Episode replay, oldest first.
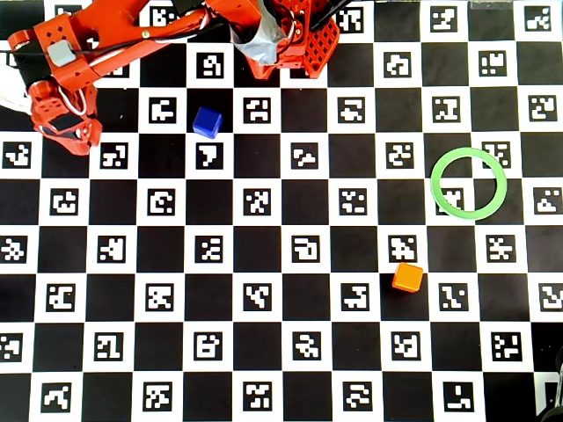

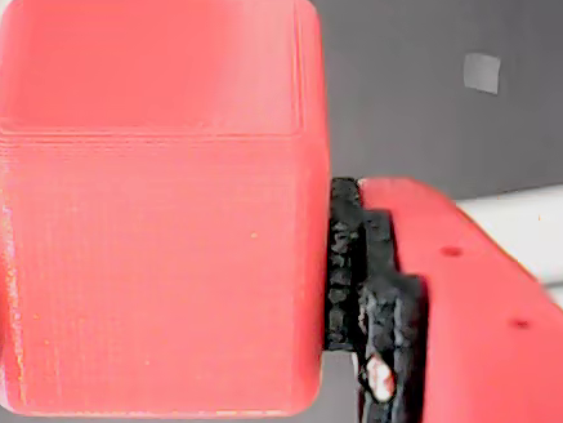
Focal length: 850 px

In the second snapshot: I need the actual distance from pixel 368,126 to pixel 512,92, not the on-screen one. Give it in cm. ~1.5 centimetres
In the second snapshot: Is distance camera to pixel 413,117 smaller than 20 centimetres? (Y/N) Y
